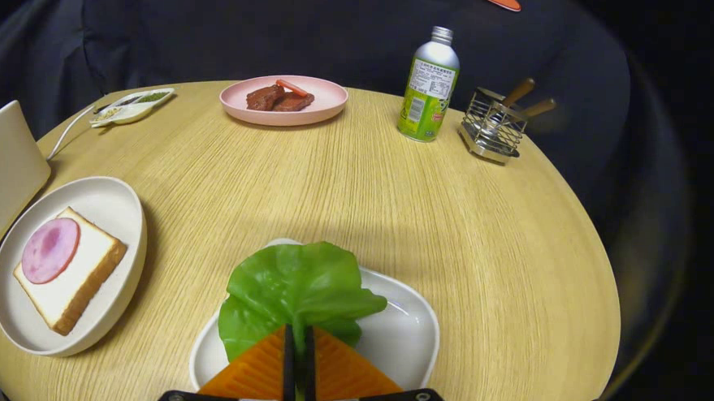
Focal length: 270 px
100 mm — is the round cream plate seen at [99, 200] closer than that to the camera? Write 1 for yes and 0 for no.
0

Can you tell if the white glossy rounded tray seen at [400, 326] is more than 200 mm away from the camera? Write 1 for yes and 0 for no.
0

The point at [457, 341] or the round light-wood counter seen at [424, 229]: which one is farther away from the camera?
The round light-wood counter seen at [424, 229].

For this photo, is the point at [298, 200] or the point at [496, 370] closer to the camera?
The point at [496, 370].

